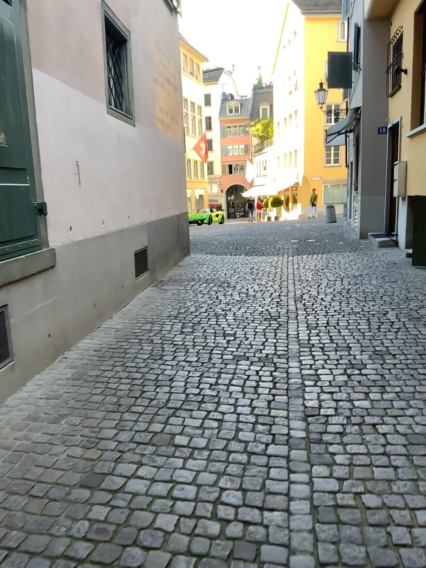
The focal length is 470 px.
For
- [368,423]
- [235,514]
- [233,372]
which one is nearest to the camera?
[235,514]

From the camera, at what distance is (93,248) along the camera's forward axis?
4.59m

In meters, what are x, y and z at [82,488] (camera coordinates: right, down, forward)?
(-0.57, 0.92, 2.08)

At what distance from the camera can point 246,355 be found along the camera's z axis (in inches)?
149

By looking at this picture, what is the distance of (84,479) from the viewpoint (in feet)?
7.02

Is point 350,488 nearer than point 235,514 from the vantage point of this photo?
No

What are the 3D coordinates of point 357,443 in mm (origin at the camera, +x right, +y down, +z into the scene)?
(734, 839, 2391)

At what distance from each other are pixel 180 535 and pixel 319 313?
11.2 ft

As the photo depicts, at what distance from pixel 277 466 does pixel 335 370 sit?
1290 millimetres

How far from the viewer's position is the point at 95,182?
4.70 metres

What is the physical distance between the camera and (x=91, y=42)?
4660 millimetres

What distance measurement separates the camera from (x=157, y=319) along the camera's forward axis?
4.75m

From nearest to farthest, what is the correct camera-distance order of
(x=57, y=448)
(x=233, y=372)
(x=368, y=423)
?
(x=57, y=448)
(x=368, y=423)
(x=233, y=372)

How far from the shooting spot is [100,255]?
478 cm

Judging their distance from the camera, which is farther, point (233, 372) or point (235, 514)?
point (233, 372)

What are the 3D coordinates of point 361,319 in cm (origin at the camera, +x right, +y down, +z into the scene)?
(146, 41, 461)

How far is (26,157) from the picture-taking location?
10.3 feet

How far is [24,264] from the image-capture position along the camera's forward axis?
10.5 ft

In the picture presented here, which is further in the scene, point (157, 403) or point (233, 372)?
point (233, 372)

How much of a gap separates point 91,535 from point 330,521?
0.93 m

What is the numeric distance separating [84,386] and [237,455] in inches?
50.8

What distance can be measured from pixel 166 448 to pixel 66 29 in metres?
3.54

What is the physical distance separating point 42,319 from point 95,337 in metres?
0.81
